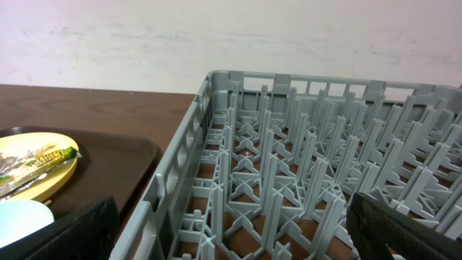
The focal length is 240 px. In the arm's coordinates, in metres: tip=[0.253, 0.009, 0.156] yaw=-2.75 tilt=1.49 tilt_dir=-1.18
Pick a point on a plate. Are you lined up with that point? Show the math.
Plate: at (15, 144)
Going straight down, the gripper lands: below the image
Offset right in the image ≈ -0.342 m
Offset up in the image ≈ 0.247 m
Image right, in the arm's axes = (cos(yaw), sin(yaw)) = (cos(-2.75), sin(-2.75)) = (-0.924, -0.382)
Image up, in the arm's axes = (-sin(yaw), cos(yaw)) = (0.382, -0.924)
Move = offset right × image right + offset up × image up = -0.342 × (-0.924, -0.382) + 0.247 × (0.382, -0.924) = (0.410, -0.098) m
Target = tip + move = (0.253, 0.009) + (0.410, -0.098) = (0.663, -0.089) m
Distance to move = √(0.410² + (-0.098)²) = 0.422 m
Lined up (within 0.02 m)? 0.422 ≥ 0.02, so no
